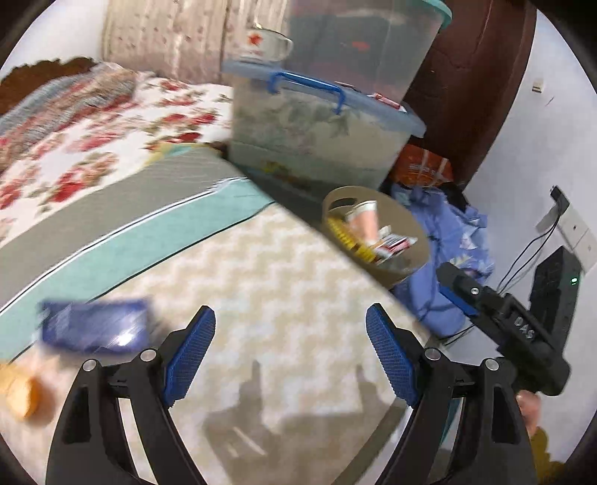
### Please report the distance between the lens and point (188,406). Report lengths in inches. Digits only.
5

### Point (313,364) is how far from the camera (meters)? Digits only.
0.19

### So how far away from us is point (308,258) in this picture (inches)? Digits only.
11

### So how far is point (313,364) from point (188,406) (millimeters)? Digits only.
116

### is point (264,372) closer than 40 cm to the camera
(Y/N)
Y

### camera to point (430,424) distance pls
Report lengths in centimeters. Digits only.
4

